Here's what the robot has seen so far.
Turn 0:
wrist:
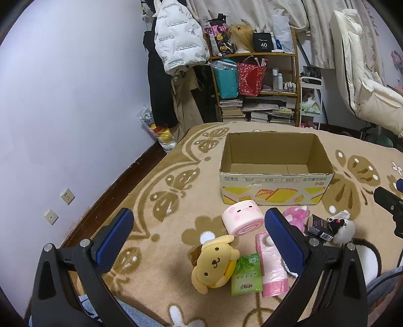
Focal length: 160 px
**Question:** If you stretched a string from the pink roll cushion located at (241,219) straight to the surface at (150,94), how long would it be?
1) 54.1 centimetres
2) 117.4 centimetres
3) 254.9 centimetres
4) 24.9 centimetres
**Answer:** 2

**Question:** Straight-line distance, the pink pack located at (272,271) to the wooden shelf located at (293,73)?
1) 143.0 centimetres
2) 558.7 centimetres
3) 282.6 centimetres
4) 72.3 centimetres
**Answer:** 1

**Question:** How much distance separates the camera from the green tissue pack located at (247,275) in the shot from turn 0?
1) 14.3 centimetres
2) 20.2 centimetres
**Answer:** 2

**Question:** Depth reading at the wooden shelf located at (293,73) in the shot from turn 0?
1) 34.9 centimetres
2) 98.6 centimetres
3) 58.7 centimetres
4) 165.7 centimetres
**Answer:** 2

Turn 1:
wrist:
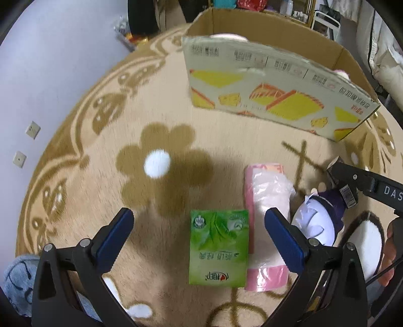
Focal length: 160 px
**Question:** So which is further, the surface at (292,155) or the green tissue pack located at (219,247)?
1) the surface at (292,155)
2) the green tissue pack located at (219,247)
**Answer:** 1

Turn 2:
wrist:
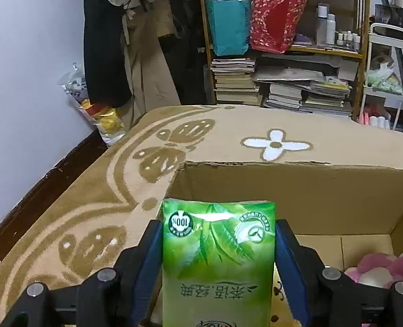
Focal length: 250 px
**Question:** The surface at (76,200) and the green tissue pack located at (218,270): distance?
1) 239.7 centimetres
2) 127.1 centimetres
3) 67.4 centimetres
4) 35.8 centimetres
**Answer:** 4

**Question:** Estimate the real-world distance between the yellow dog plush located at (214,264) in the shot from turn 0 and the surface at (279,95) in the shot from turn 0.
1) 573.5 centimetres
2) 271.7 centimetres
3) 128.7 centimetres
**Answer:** 3

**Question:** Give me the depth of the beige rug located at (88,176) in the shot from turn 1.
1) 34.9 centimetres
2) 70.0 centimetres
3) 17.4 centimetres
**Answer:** 3

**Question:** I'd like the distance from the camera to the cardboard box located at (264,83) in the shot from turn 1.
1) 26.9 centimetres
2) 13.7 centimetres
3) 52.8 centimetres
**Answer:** 2

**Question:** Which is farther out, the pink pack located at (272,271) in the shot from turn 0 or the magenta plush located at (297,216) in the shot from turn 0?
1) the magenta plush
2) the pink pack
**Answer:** 1

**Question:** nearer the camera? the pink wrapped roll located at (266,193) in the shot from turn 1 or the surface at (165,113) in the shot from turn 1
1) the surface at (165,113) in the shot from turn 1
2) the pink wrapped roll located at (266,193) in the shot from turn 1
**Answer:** 2

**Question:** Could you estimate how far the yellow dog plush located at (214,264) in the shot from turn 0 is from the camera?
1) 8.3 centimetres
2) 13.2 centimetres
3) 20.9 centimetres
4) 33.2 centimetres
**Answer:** 3

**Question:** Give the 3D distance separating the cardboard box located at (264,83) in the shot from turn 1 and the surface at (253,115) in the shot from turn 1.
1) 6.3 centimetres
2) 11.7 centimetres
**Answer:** 1

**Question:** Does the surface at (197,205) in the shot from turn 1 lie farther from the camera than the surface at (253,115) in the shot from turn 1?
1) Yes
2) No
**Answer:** 2

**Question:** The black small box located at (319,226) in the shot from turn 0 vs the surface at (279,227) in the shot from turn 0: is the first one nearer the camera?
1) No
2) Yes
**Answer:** 1

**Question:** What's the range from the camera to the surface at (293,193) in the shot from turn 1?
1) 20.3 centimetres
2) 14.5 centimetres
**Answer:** 2

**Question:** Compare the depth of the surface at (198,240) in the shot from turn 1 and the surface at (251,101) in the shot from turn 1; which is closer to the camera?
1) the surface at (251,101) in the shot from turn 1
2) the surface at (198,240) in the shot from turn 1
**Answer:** 2

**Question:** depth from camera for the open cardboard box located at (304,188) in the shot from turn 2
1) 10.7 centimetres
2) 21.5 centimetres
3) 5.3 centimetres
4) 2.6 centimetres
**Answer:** 2

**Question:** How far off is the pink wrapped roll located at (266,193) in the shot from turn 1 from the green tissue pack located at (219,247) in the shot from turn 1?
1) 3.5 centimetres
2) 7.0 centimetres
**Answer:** 2

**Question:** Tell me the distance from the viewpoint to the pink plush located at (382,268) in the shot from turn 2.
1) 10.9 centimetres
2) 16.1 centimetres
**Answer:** 2

